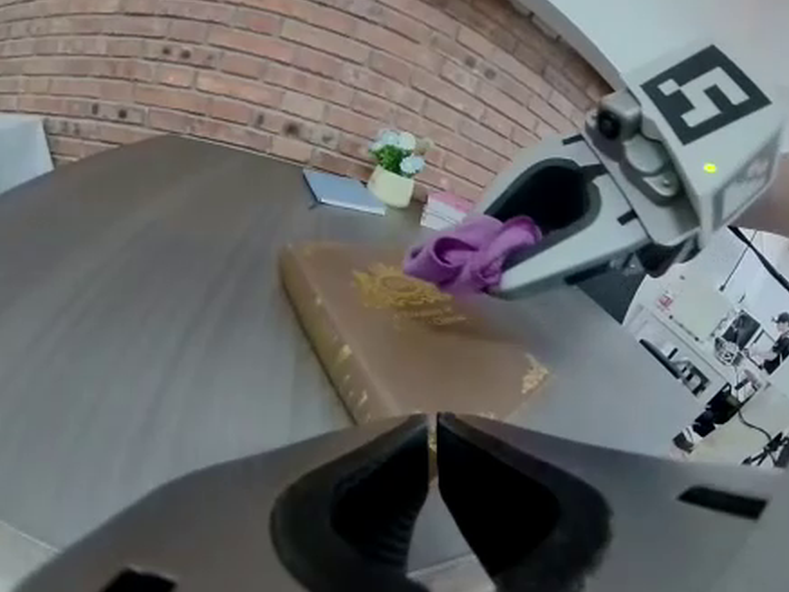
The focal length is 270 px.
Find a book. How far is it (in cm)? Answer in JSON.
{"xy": [390, 323], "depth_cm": 18.9}
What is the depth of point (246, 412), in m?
0.130
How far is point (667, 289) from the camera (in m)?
1.193
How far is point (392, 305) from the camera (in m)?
0.209
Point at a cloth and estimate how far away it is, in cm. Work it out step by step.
Location: (472, 249)
Edges: (424, 281), (537, 224)
Size in the image = √((537 - 424)² + (281 - 224)²) = 127 px
Actual size ≈ 8.0 cm
Distance = focal length × actual size / size in the image = 270 × 8.0 / 127 = 17.0 cm
